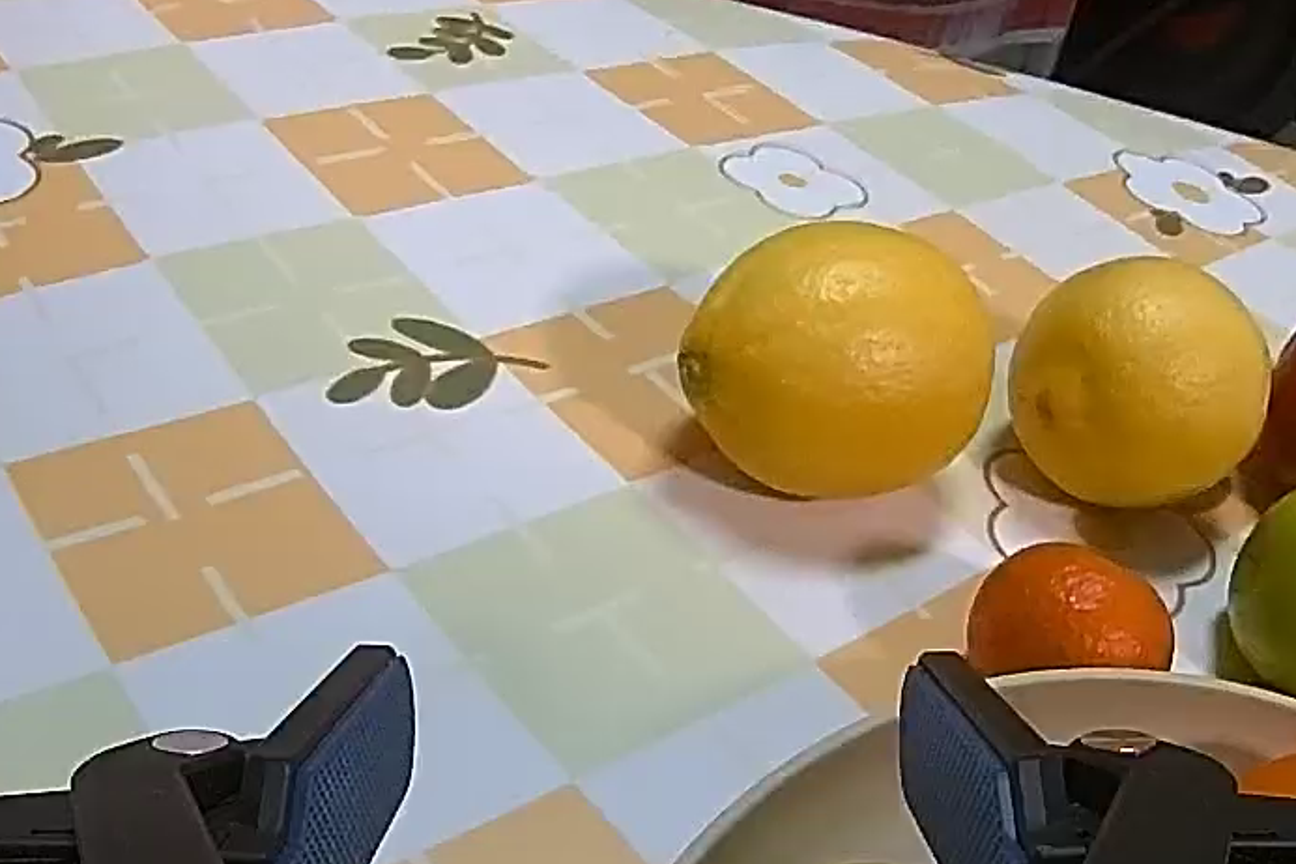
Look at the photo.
(1) For my lab report, what is the width of the lemon at [838, 346]?
Solution: 6 centimetres
(2) Which is nearer to the camera, would you say: the cream plate at [827, 812] or the lemon at [838, 346]?
Solution: the cream plate
(3) How much distance lies between the exercise bike at [1233, 10] and the lemon at [838, 346], point to point?
Solution: 126 centimetres
